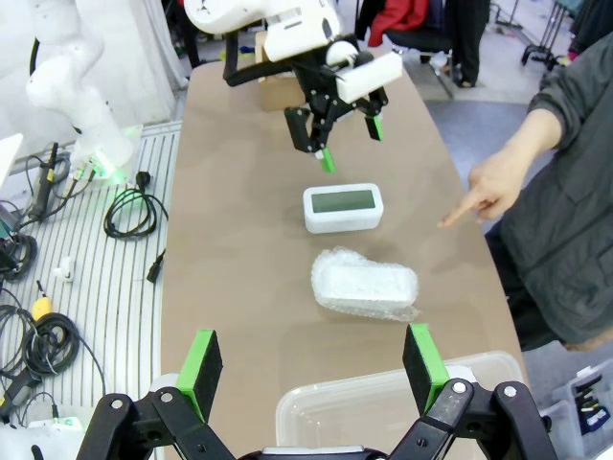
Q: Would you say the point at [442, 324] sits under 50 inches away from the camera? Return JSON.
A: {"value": true}
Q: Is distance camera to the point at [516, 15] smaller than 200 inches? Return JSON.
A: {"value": true}
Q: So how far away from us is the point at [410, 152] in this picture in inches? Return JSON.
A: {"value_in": 28.2}
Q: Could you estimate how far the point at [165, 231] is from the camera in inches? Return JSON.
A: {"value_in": 31.0}
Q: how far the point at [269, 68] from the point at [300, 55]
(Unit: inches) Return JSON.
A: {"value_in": 2.4}
